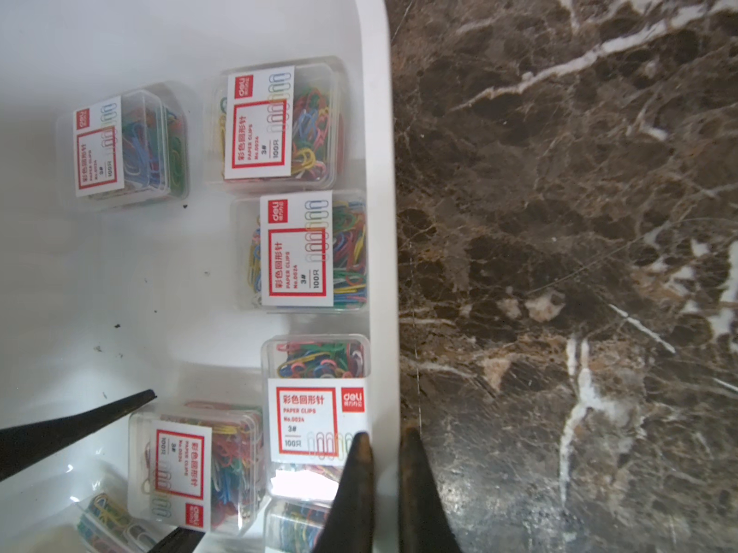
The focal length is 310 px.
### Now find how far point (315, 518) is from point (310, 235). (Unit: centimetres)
12.1 cm.

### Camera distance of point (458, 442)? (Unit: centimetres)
15.0 cm.

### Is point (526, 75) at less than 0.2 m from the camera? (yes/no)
Yes.

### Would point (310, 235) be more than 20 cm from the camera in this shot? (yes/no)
No.

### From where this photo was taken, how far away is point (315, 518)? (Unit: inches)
5.7 in.

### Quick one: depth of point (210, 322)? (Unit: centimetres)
18.0 cm.

